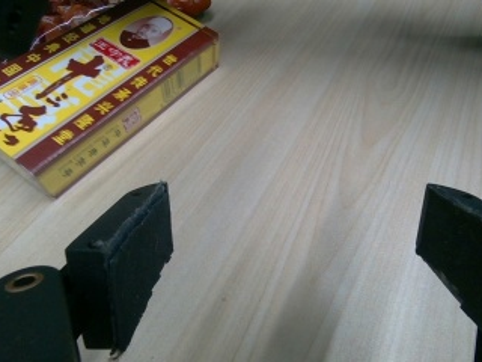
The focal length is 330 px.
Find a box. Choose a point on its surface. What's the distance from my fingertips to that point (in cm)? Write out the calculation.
Where the fingertips would meet: at (294, 202), depth ~ 11.4 cm
Box: at (64, 103), depth ~ 14.8 cm
Forward = object depth - fingertip depth = 14.8 - 11.4 = 3.4 cm
Right of the fingertips ~ -10.2 cm
Down from the fingertips ~ -4.3 cm
Distance = sqrt(forward**2 + right**2 + down**2) = sqrt(3.4**2 + (-10.2)**2 + (-4.3)**2) = 11.6 cm
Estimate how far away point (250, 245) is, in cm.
14.6
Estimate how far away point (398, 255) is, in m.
0.149
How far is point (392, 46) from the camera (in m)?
0.236
